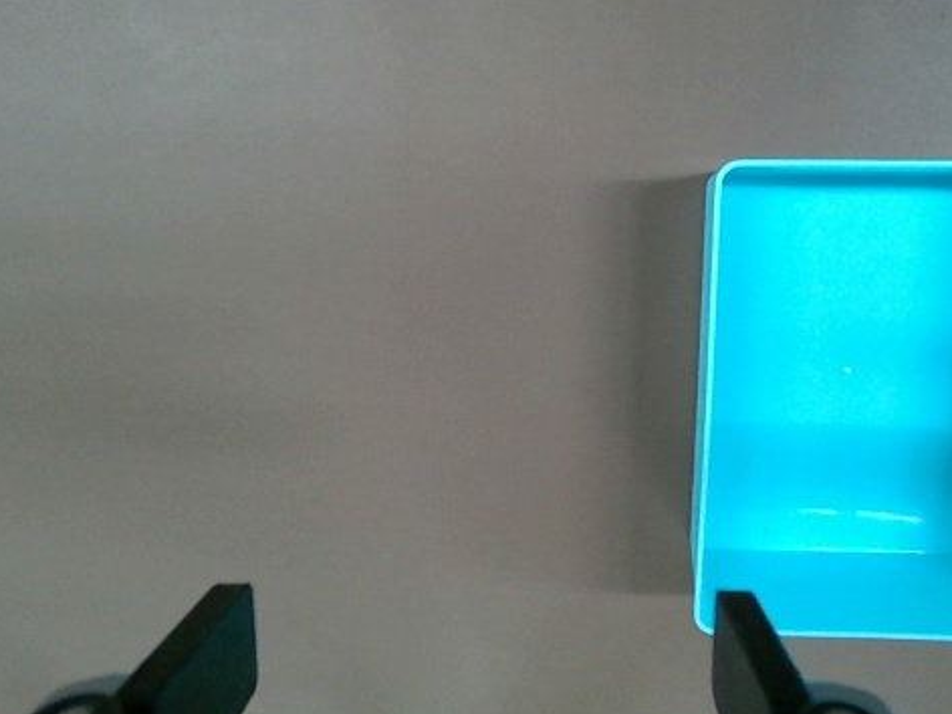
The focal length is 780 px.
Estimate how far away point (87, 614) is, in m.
0.631
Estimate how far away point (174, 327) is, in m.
0.576
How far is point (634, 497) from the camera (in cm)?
58.2
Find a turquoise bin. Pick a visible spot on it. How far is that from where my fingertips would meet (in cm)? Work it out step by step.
Where the fingertips would meet: pixel (492, 604), depth ≈ 16.4 cm
Turquoise bin: pixel (904, 315), depth ≈ 54.5 cm
Ahead = object depth - fingertip depth = 54.5 - 16.4 = 38.1 cm
Right of the fingertips ≈ 26.4 cm
Down from the fingertips ≈ -6.3 cm
Straight-line distance = √(ahead² + right² + down²) = √(38.1² + 26.4² + (-6.3)²) = 46.8 cm
